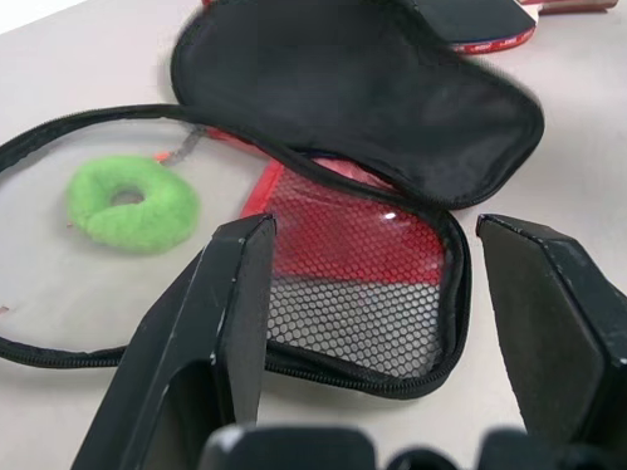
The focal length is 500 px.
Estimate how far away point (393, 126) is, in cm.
31.8
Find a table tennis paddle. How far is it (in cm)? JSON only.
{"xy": [479, 15], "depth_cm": 44.1}
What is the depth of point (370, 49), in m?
0.36
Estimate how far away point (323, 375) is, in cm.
19.5
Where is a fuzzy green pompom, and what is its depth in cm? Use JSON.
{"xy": [152, 224], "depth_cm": 25.3}
